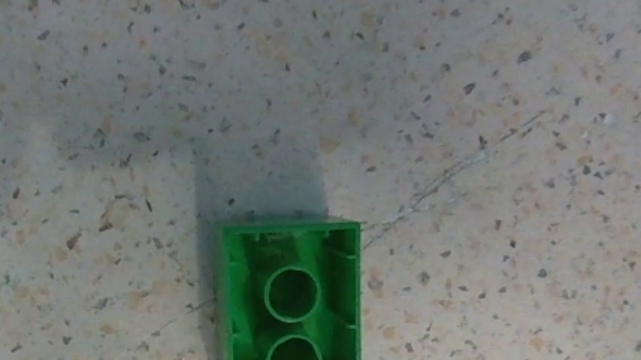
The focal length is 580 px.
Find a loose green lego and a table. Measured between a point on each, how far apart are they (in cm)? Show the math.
Loose green lego: pixel (293, 324), depth: about 13.8 cm
Table: pixel (212, 17), depth: about 14.9 cm
Offset in the image plane: about 7.9 cm
Depth offset = 14.9 - 13.8 = 1.1 cm
Straight-line distance = sqrt(offset in the image plane^2 + depth offset^2) = sqrt(7.9^2 + 1.1^2) = 8.0 cm
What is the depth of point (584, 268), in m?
0.167
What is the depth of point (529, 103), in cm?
16.2
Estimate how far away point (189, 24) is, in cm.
14.8
